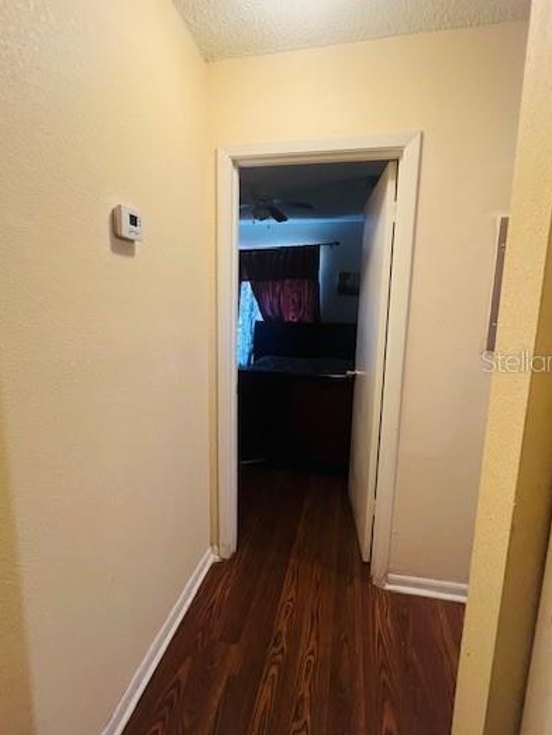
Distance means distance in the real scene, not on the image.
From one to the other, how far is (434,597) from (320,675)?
0.71 metres

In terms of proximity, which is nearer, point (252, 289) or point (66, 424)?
point (66, 424)

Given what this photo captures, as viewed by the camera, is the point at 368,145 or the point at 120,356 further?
the point at 368,145

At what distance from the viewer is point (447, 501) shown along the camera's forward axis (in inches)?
65.6

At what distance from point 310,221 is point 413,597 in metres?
3.92

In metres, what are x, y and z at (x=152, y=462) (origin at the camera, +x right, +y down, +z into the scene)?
(-0.45, 0.34, 1.30)

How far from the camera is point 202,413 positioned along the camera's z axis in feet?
5.68

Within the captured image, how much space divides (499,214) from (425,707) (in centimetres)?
183

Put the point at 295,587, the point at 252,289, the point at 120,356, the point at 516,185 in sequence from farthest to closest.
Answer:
the point at 252,289 > the point at 295,587 > the point at 120,356 > the point at 516,185

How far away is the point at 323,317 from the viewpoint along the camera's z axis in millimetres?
4425

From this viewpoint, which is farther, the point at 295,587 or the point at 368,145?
the point at 295,587

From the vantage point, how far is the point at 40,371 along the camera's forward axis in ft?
2.63

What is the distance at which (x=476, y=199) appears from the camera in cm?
143

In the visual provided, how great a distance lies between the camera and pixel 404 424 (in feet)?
5.41

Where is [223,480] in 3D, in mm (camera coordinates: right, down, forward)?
(-276, 588, 1869)

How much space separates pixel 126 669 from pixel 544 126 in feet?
5.89

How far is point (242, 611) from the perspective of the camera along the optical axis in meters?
1.62

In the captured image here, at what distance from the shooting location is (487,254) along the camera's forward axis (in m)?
1.46

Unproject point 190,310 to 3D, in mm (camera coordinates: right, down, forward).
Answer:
(-374, -252, 1556)

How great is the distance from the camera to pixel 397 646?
147 cm

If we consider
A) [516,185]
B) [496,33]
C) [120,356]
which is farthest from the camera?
[496,33]

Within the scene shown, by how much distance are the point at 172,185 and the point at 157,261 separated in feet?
1.05

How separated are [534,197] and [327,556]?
1.92 meters
